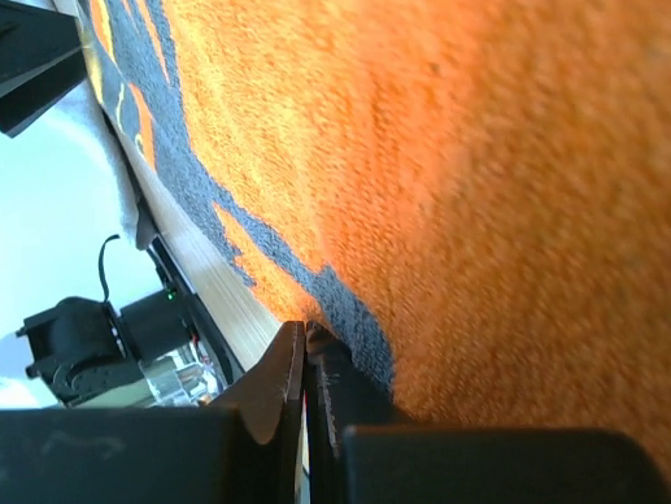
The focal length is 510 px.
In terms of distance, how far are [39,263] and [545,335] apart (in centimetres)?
80.9

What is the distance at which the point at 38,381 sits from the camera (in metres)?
0.42

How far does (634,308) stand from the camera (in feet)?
0.18

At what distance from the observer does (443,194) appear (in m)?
0.07

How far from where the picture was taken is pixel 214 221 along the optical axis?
19.7 cm

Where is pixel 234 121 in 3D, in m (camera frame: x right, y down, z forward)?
(-0.027, -0.035, 0.137)

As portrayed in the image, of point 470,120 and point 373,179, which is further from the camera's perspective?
point 373,179

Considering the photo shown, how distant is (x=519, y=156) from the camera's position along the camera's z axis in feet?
0.20

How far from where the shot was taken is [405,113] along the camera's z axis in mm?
75

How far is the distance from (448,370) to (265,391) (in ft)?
0.11

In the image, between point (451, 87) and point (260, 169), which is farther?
point (260, 169)

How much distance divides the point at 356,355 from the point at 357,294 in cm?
1.7

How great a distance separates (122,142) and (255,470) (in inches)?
19.38

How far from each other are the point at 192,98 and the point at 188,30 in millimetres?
24

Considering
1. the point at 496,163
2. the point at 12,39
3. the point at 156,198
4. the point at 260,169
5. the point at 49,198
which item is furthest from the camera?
the point at 49,198

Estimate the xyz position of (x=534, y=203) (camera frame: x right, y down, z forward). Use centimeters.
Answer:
(2.4, -0.6, 6.1)

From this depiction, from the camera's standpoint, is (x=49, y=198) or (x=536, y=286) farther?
(x=49, y=198)

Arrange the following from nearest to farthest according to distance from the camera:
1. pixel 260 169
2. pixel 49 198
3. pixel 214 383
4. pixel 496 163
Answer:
pixel 496 163 → pixel 260 169 → pixel 214 383 → pixel 49 198

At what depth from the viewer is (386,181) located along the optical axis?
3.38 inches

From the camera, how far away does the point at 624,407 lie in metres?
0.06

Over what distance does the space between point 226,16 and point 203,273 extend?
0.27m

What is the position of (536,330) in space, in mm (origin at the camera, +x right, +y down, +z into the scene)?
(27, 11, 69)

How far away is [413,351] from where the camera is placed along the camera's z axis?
9.7 cm
